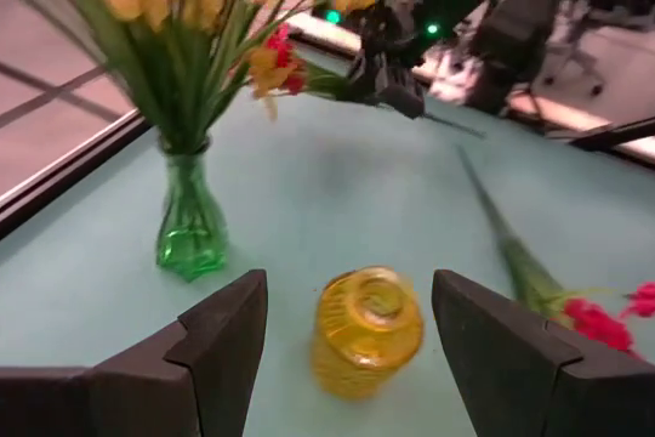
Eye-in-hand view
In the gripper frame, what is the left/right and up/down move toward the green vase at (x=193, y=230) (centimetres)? left by 11.2; down by 5.8
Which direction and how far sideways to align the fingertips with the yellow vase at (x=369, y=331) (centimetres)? right by 1.9
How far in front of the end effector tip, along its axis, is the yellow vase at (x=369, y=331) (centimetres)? 9.7
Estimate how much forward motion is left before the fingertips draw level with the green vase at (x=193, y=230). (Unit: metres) 0.197
